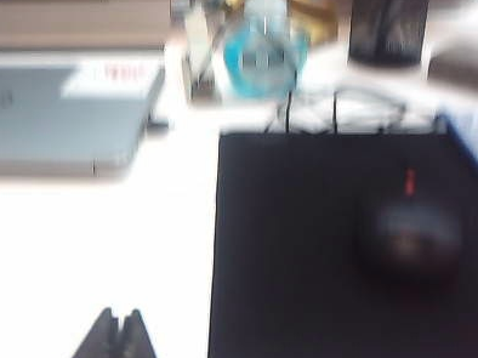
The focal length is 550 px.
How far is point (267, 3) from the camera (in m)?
0.544
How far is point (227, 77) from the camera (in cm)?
59.6
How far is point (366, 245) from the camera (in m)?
0.328
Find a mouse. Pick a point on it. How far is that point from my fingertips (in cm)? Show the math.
Where the fingertips would meet: pixel (122, 332), depth ~ 9.6 cm
Mouse: pixel (408, 234), depth ~ 31.8 cm
Ahead = object depth - fingertip depth = 31.8 - 9.6 = 22.2 cm
Right of the fingertips ~ 14.3 cm
Down from the fingertips ~ 3.0 cm
Straight-line distance = sqrt(ahead**2 + right**2 + down**2) = sqrt(22.2**2 + 14.3**2 + 3.0**2) = 26.6 cm
